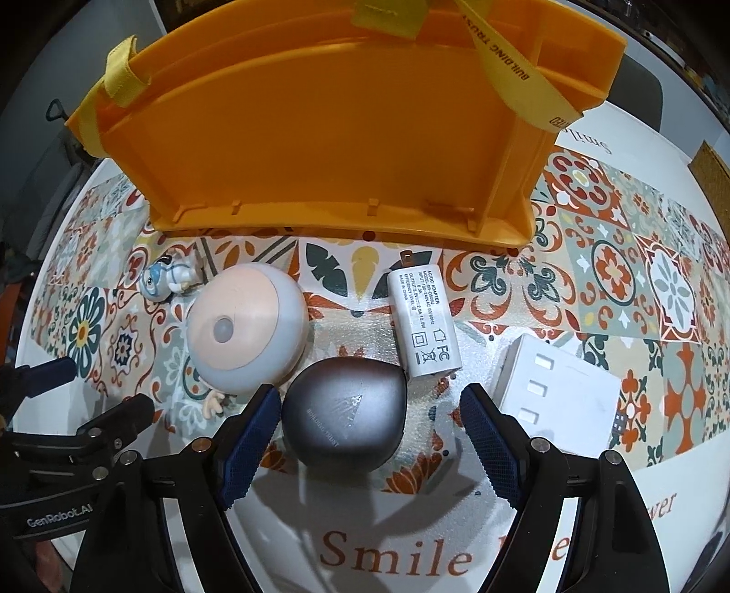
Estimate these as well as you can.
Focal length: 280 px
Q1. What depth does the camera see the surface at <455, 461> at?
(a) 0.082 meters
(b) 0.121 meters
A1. b

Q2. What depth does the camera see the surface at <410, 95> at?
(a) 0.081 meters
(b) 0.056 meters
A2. a

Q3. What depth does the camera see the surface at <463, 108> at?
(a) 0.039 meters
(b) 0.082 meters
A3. b

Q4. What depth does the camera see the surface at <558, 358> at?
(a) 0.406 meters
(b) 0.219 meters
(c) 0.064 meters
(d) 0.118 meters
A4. d

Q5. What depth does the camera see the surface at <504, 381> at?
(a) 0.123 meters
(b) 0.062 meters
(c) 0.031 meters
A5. a

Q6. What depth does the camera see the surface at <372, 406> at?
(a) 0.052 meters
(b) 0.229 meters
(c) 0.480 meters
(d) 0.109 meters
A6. d

